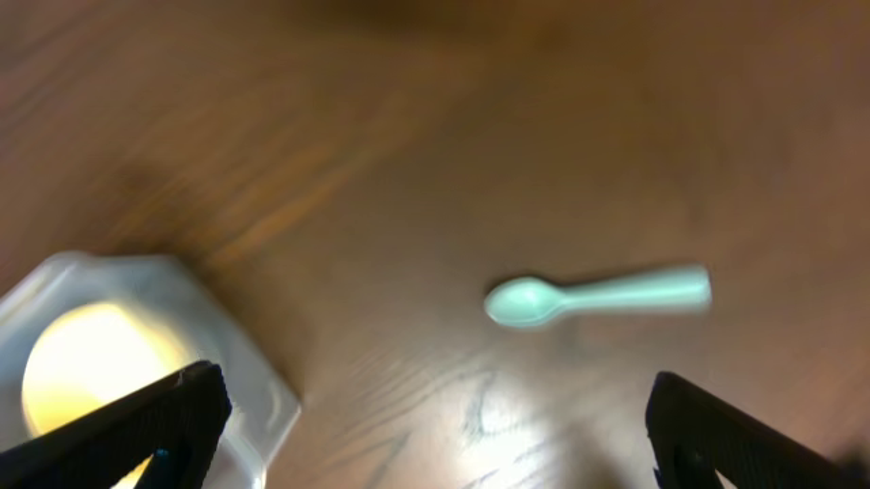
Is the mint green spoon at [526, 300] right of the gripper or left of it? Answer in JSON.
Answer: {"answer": "right"}
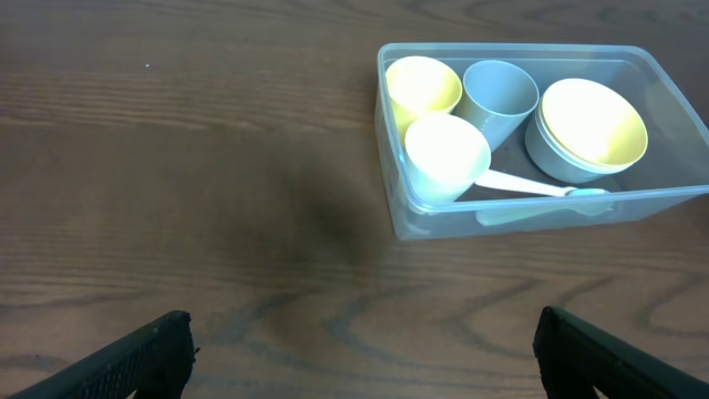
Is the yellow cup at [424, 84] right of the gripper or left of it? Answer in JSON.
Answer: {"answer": "right"}
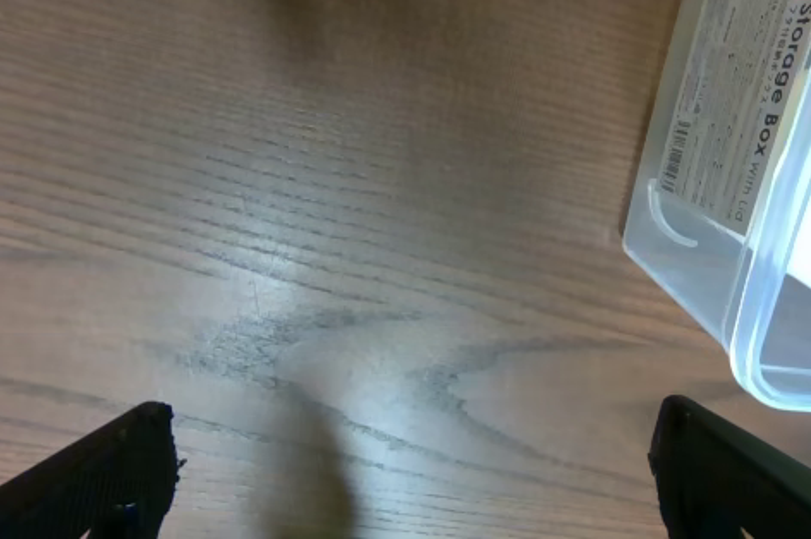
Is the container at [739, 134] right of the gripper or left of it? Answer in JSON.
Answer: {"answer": "right"}
